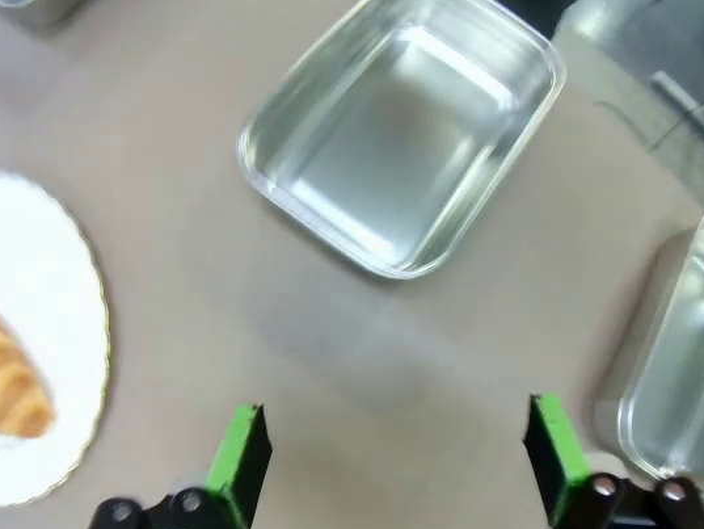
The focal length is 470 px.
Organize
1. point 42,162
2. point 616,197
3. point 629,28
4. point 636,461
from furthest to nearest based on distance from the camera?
point 629,28
point 616,197
point 42,162
point 636,461

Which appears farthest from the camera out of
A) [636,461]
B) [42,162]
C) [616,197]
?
[616,197]

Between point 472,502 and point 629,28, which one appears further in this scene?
point 629,28

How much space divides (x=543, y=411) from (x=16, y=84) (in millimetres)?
401

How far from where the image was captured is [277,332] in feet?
0.892

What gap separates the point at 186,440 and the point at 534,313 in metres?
0.229

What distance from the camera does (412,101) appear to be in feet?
1.005

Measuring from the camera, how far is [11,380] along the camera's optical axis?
0.222 metres

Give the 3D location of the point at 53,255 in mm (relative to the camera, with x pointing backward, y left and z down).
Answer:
(-259, 189, -7)

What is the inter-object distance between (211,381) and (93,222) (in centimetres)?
12.8

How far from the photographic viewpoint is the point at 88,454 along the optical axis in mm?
249

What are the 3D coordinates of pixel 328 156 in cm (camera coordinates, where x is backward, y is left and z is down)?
(-29.5, 1.5, -6.8)

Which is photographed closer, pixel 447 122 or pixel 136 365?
pixel 136 365

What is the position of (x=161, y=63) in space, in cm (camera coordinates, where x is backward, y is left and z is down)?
(-29.6, 13.5, -14.2)

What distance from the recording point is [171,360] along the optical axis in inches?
10.39

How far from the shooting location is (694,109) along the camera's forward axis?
4.371ft

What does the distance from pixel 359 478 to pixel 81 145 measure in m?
0.282

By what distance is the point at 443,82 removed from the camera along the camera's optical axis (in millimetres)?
310

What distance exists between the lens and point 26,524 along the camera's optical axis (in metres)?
0.234

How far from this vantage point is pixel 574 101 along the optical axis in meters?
0.319

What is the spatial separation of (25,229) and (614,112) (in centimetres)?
156.3

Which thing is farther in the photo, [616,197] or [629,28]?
[629,28]

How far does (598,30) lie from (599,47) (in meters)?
0.083
